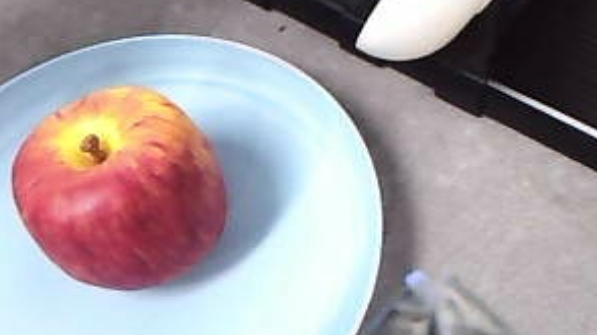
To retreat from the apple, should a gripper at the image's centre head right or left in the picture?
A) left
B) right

B) right

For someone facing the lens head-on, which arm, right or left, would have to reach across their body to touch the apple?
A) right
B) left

B) left

